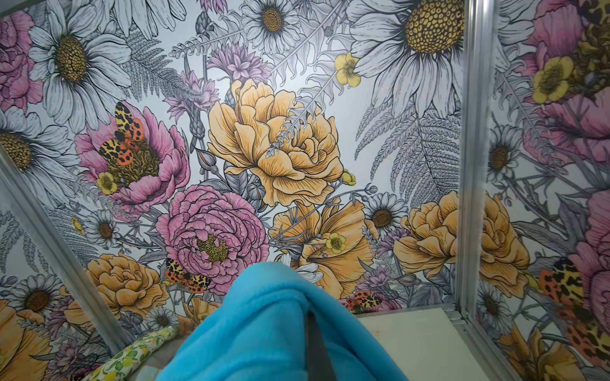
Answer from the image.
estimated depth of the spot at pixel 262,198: 595 millimeters
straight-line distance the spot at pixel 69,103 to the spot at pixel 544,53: 981 millimeters
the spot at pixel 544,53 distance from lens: 329 millimeters
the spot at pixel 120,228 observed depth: 658 millimeters
